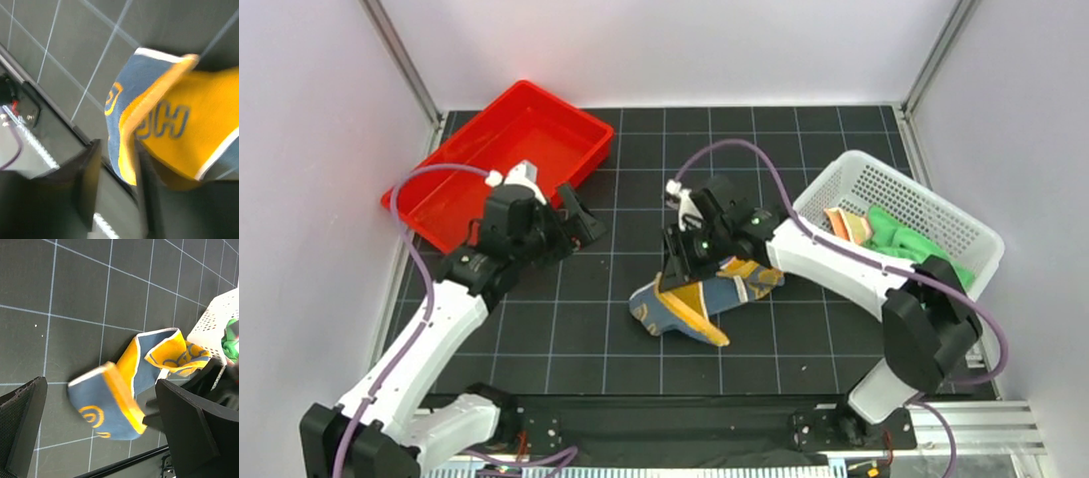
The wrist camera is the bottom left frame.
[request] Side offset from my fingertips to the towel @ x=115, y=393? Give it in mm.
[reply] right by 19 mm
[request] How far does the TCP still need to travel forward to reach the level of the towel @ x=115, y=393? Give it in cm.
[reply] 7.0 cm
